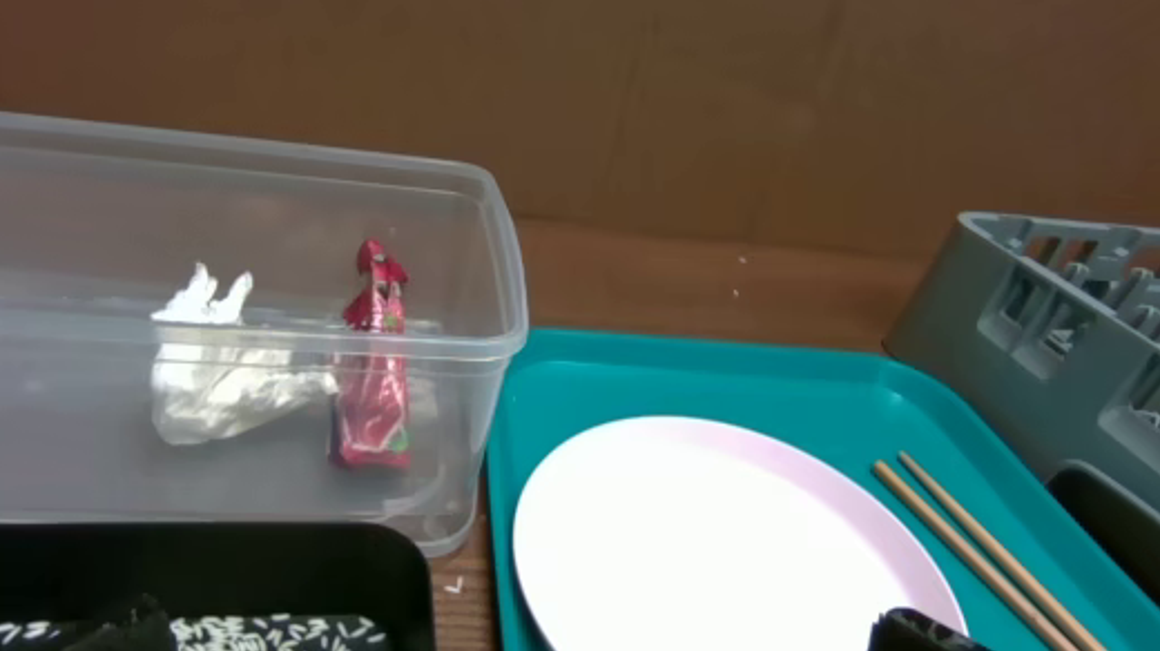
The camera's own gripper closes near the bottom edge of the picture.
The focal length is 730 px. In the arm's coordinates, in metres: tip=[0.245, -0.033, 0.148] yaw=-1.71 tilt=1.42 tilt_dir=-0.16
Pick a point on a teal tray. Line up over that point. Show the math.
Teal tray: pixel (846, 404)
Spot straight below the gripper: below the image
Error right in the image ≈ 0.227 m
Error up in the image ≈ 0.302 m
Image right, in the arm's axes = (cos(yaw), sin(yaw)) = (cos(-1.71), sin(-1.71)) = (-0.139, -0.990)
Image up, in the arm's axes = (-sin(yaw), cos(yaw)) = (0.990, -0.139)
Move = error right * image right + error up * image up = 0.227 * (-0.139, -0.990) + 0.302 * (0.990, -0.139) = (0.267, -0.267) m
New position = tip + move = (0.245, -0.033) + (0.267, -0.267) = (0.512, -0.300) m
Distance to move = sqrt(0.267^2 + (-0.267)^2) = 0.378 m
Lined up before moving (within 0.02 m)? 0.378 >= 0.02, so no
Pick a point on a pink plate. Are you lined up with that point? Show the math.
Pink plate: pixel (717, 565)
Spot straight below the gripper: below the image
Error right in the image ≈ 0.111 m
Error up in the image ≈ 0.156 m
Image right, in the arm's axes = (cos(yaw), sin(yaw)) = (cos(-1.71), sin(-1.71)) = (-0.139, -0.990)
Image up, in the arm's axes = (-sin(yaw), cos(yaw)) = (0.990, -0.139)
Move = error right * image right + error up * image up = 0.111 * (-0.139, -0.990) + 0.156 * (0.990, -0.139) = (0.139, -0.132) m
New position = tip + move = (0.245, -0.033) + (0.139, -0.132) = (0.384, -0.165) m
Distance to move = sqrt(0.139^2 + (-0.132)^2) = 0.192 m
Lined up (within 0.02 m)? 0.192 >= 0.02, so no
